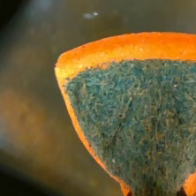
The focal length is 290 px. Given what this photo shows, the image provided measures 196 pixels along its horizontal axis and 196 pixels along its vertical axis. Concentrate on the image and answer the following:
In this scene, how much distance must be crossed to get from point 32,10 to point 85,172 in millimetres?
134

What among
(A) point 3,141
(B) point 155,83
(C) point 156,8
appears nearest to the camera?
(B) point 155,83

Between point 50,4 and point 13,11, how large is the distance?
0.026 m

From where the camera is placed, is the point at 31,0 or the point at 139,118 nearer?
the point at 139,118

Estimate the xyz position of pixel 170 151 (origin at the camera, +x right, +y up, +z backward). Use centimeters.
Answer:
(2.0, -1.4, -7.5)

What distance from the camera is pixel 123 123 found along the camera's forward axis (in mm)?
77

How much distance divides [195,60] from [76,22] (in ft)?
0.530

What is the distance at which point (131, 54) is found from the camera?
76 millimetres

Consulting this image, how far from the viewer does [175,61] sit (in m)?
0.072

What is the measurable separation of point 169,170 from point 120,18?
16.4 cm

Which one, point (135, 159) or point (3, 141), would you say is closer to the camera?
point (135, 159)

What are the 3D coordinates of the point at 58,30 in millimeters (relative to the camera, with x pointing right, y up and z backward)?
(-28, 50, -223)

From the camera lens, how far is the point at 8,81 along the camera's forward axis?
23.3 cm

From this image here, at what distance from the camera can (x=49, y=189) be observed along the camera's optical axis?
253 millimetres

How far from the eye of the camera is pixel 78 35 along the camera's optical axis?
0.223 meters

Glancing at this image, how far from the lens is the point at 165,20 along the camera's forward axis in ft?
0.714

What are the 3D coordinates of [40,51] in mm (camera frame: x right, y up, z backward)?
(-41, 34, -227)

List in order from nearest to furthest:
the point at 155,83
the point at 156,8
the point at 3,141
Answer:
the point at 155,83
the point at 156,8
the point at 3,141

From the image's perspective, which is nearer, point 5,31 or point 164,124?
point 164,124

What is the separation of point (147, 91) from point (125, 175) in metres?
0.024

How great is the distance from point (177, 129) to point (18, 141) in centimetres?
19.1

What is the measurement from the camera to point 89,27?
0.727ft

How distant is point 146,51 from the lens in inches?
3.00
